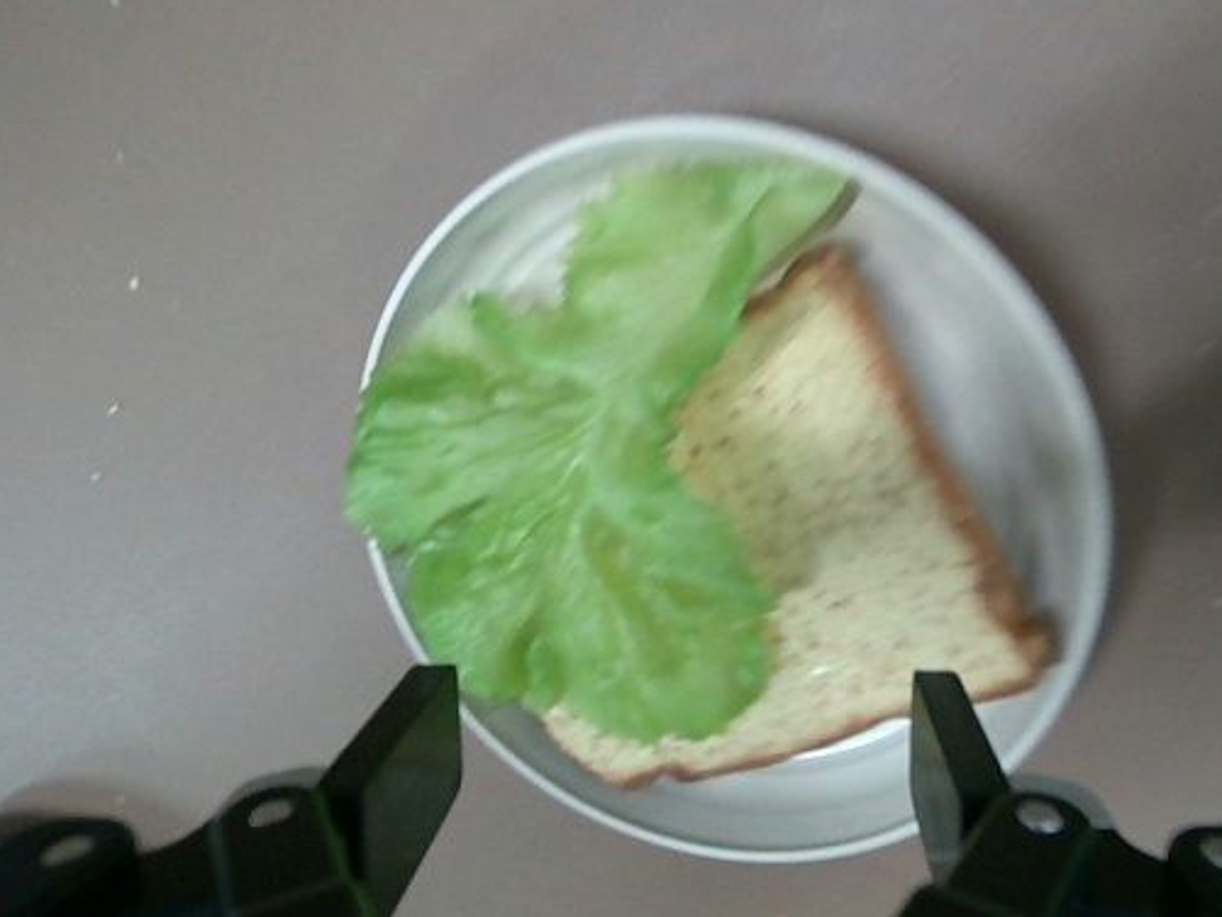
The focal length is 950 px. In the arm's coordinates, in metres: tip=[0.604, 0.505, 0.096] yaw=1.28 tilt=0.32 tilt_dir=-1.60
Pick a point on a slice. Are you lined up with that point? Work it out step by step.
Slice: pixel (806, 437)
Going straight down, the gripper lands at: (798, 547)
Error right in the picture ≈ 0.002 m
Error up in the picture ≈ 0.029 m
Picture right, in the arm's axes = (cos(yaw), sin(yaw)) = (cos(1.28), sin(1.28)) = (0.287, 0.958)
Picture up, in the arm's axes = (-sin(yaw), cos(yaw)) = (-0.958, 0.287)
Move = error right · picture right + error up · picture up = 0.002 · (0.287, 0.958) + 0.029 · (-0.958, 0.287) = (-0.027, 0.010) m
Target = tip + move = (0.604, 0.505) + (-0.027, 0.010) = (0.577, 0.515) m
Length of the move = √((-0.027)² + 0.010²) = 0.029 m
Lined up (within 0.02 m)? 0.029 ≥ 0.02, so no
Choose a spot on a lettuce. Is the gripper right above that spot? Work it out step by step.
Lettuce: pixel (579, 579)
Going straight down, the gripper lands at: (798, 547)
Error right in the picture ≈ -0.053 m
Error up in the picture ≈ -0.008 m
Picture right, in the arm's axes = (cos(yaw), sin(yaw)) = (cos(1.28), sin(1.28)) = (0.287, 0.958)
Picture up, in the arm's axes = (-sin(yaw), cos(yaw)) = (-0.958, 0.287)
Move = error right · picture right + error up · picture up = -0.053 · (0.287, 0.958) + (-0.008) · (-0.958, 0.287) = (-0.008, -0.053) m
Target = tip + move = (0.604, 0.505) + (-0.008, -0.053) = (0.596, 0.452) m
Length of the move = √((-0.008)² + (-0.053)²) = 0.054 m
Lined up (within 0.02 m)? 0.054 ≥ 0.02, so no
